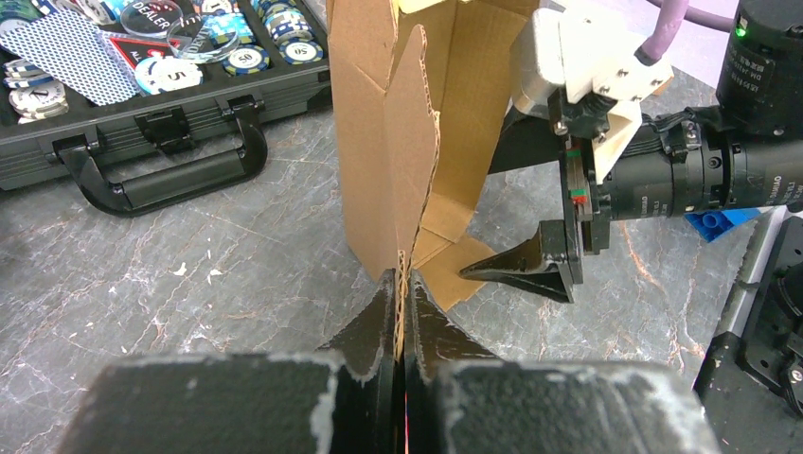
Q1. If the wrist camera were remounted upside down, on which side of the blue block at x=712, y=222 would the gripper show up in its photos, left or right?
A1. right

Q2. Which side of the photo is the blue block at x=712, y=222 on, right or left?
A2. right

